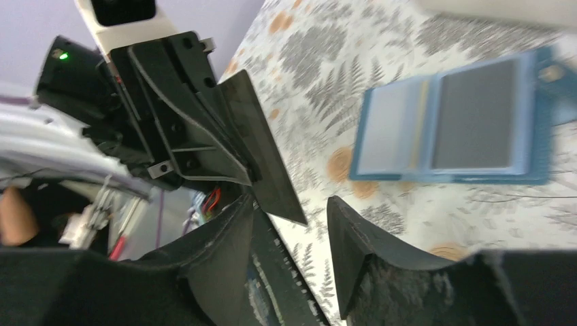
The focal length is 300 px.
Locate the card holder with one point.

(x=449, y=119)

